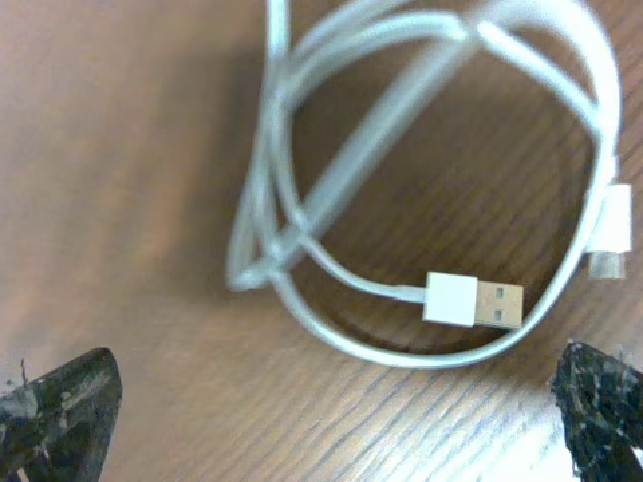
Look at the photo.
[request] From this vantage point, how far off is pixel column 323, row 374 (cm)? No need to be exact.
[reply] approx. 14 cm
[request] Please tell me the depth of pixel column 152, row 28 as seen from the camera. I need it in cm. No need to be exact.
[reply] approx. 17 cm
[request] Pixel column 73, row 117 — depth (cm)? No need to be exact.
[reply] approx. 18 cm
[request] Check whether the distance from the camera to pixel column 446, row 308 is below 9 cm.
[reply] no
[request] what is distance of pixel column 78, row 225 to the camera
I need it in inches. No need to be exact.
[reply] approx. 7 in
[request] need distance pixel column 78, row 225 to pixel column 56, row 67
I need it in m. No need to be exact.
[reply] approx. 0.07 m
